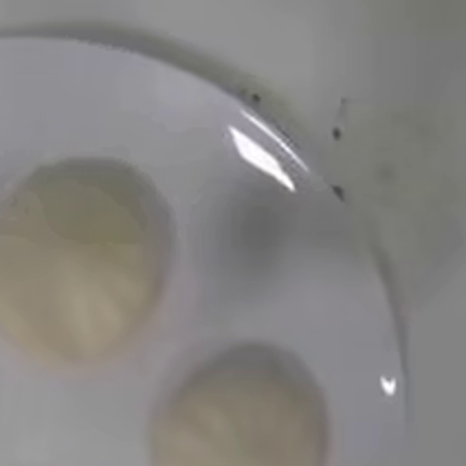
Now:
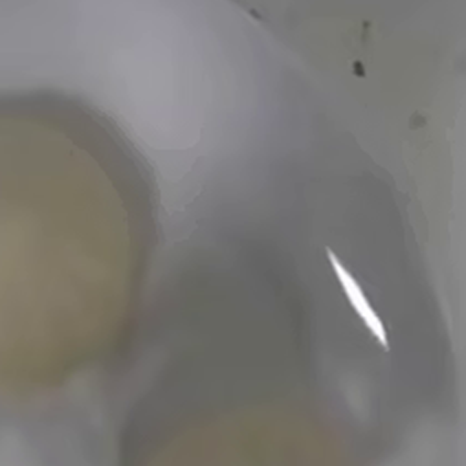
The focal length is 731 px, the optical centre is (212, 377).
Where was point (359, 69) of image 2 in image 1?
[337, 134]
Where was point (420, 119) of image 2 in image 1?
[385, 171]
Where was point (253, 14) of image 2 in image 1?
[255, 96]
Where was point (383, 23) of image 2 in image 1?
[357, 99]
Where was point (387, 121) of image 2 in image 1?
[358, 173]
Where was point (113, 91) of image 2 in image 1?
[148, 155]
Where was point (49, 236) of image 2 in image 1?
[99, 257]
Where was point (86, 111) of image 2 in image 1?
[129, 169]
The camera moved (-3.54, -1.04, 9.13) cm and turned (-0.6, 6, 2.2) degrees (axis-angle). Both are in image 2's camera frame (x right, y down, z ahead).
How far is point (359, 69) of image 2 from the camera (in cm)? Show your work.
Match in image 1: (337, 134)
Lens distortion: small
With the camera's turn undone = (337, 134) rotated by (0.6, -6, -2.2) degrees = (250, 125)
Parallax in x = 250 - 359 = -109 px
Pixels from centre = 250 - 212 = 38 px
Depth = (focal length * move right - pixels from centre * move ahead) / parallax = (731 * (-3.54) - 38 * 9.13) / (-109) = (-2587.74 - 346.94) / (-109) = -2934.68 / (-109) = 26.9 cm
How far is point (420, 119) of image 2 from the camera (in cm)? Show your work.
Match in image 1: (385, 171)
Lens distortion: small
With the camera's turn undone = (385, 171) rotated by (0.6, -6, -2.2) degrees = (298, 162)
Parallax in x = 298 - 420 = -122 px
Pixels from centre = 298 - 212 = 86 px
Depth = (focal length * move right - pixels from centre * move ahead) / parallax = (731 * (-3.54) - 86 * 9.13) / (-122) = (-2587.74 - 785.18) / (-122) = -3372.92 / (-122) = 27.6 cm
